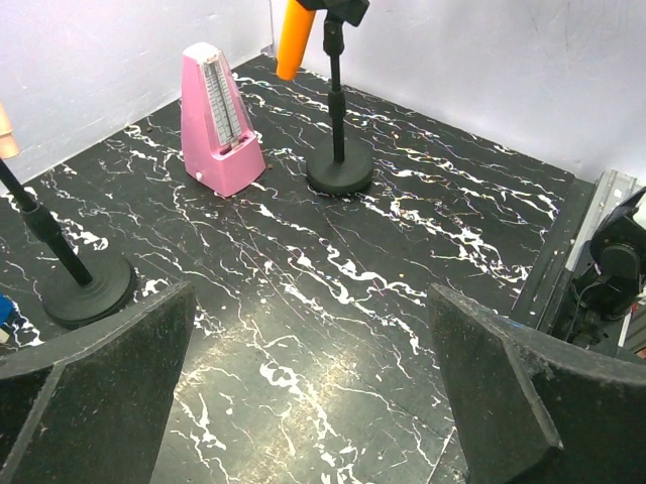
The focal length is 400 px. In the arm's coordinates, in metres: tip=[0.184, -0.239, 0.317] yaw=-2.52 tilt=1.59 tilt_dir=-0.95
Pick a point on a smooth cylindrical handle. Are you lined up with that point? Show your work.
Smooth cylindrical handle: pixel (299, 19)
Spot straight below the gripper: (301, 470)
Gap right in the image ≈ -0.017 m
Gap up in the image ≈ 0.404 m
Image right, in the arm's axes = (cos(yaw), sin(yaw)) = (cos(-2.52), sin(-2.52)) = (-0.813, -0.582)
Image up, in the arm's axes = (-sin(yaw), cos(yaw)) = (0.582, -0.813)
Move = gap right × image right + gap up × image up = -0.017 × (-0.813, -0.582) + 0.404 × (0.582, -0.813) = (0.249, -0.319) m
Goal = tip + move = (0.184, -0.239) + (0.249, -0.319) = (0.433, -0.558) m
Distance to move = √(0.249² + (-0.319)²) = 0.405 m
Lined up (within 0.02 m)? 0.405 ≥ 0.02, so no
